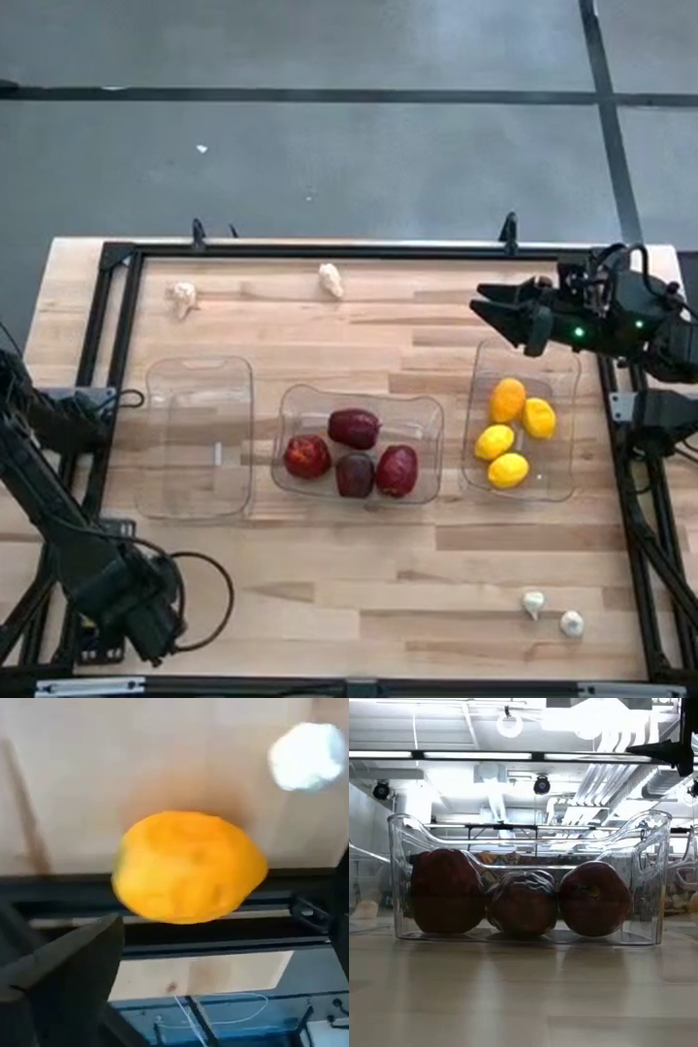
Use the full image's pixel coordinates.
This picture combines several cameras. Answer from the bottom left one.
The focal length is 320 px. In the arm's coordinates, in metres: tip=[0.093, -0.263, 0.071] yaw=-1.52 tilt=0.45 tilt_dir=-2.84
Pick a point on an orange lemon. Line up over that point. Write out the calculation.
Orange lemon: at (188, 880)
Spot straight below the gripper: (216, 842)
Error right in the picture: about -0.014 m
Error up in the picture: about -0.008 m
Picture right, in the arm's axes = (cos(yaw), sin(yaw)) = (cos(-1.52), sin(-1.52)) = (0.051, -0.999)
Picture up, in the arm's axes = (-sin(yaw), cos(yaw)) = (0.999, 0.051)
Move = error right * picture right + error up * picture up = -0.014 * (0.051, -0.999) + (-0.008) * (0.999, 0.051) = (-0.009, 0.014) m
Goal = tip + move = (0.093, -0.263) + (-0.009, 0.014) = (0.084, -0.249) m
Distance to move = sqrt((-0.009)^2 + 0.014^2) = 0.017 m
Lined up already (within 0.02 m)? 0.017 < 0.02, so yes
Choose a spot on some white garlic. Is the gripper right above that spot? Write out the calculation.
White garlic: at (308, 756)
Spot straight below the gripper: (216, 842)
Error right in the picture: about 0.042 m
Error up in the picture: about 0.032 m
Picture right, in the arm's axes = (cos(yaw), sin(yaw)) = (cos(-1.52), sin(-1.52)) = (0.051, -0.999)
Picture up, in the arm's axes = (-sin(yaw), cos(yaw)) = (0.999, 0.051)
Move = error right * picture right + error up * picture up = 0.042 * (0.051, -0.999) + 0.032 * (0.999, 0.051) = (0.034, -0.040) m
Goal = tip + move = (0.093, -0.263) + (0.034, -0.040) = (0.127, -0.303) m
Distance to move = sqrt(0.034^2 + (-0.040)^2) = 0.052 m
Lined up (within 0.02 m)? 0.052 >= 0.02, so no
